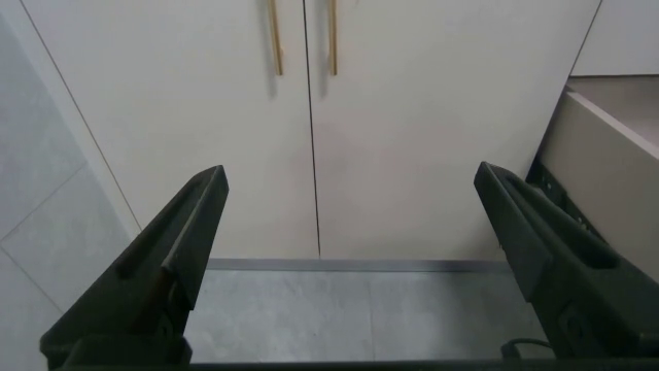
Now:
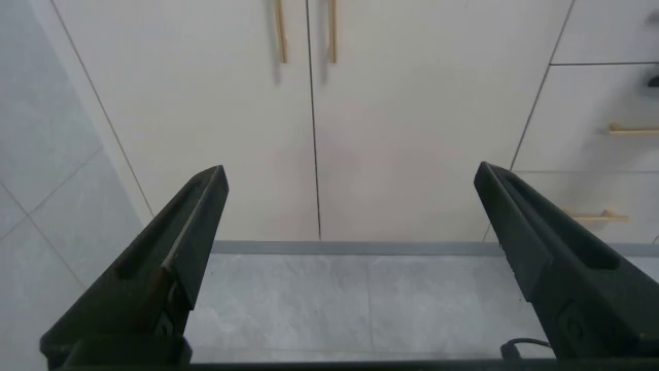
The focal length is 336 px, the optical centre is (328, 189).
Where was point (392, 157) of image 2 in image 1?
[397, 173]
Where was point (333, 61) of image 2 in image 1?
[333, 73]
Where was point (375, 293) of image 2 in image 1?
[377, 313]
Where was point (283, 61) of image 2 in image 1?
[279, 73]
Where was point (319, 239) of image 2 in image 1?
[318, 255]
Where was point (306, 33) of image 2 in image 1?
[303, 43]
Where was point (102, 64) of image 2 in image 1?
[82, 76]
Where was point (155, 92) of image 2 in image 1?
[141, 105]
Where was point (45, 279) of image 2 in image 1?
[19, 311]
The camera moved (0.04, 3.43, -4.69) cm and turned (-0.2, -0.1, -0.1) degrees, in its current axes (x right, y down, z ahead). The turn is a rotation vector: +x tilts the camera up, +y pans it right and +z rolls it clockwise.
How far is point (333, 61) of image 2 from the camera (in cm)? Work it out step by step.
Same point in image 1: (333, 73)
Lens distortion: small
With the camera's turn undone = (333, 73) rotated by (0.2, 0.1, 0.1) degrees = (334, 72)
Shift in y = 72 - 61 = 11 px
Pixels from centre = 72 - 189 = -117 px
Depth = (focal length × move down - pixels from centre × move ahead) / shift = (336 × 3.43 - (-117) × (-4.69)) / 11 = (1152.48 - 548.73) / 11 = 603.75 / 11 = 54.9 cm
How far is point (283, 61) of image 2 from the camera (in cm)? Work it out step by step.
Same point in image 1: (279, 73)
Lens distortion: small
With the camera's turn undone = (279, 73) rotated by (0.2, 0.1, 0.1) degrees = (280, 72)
Shift in y = 72 - 61 = 11 px
Pixels from centre = 72 - 189 = -117 px
Depth = (focal length × move down - pixels from centre × move ahead) / shift = (336 × 3.43 - (-117) × (-4.69)) / 11 = (1152.48 - 548.73) / 11 = 603.75 / 11 = 54.9 cm
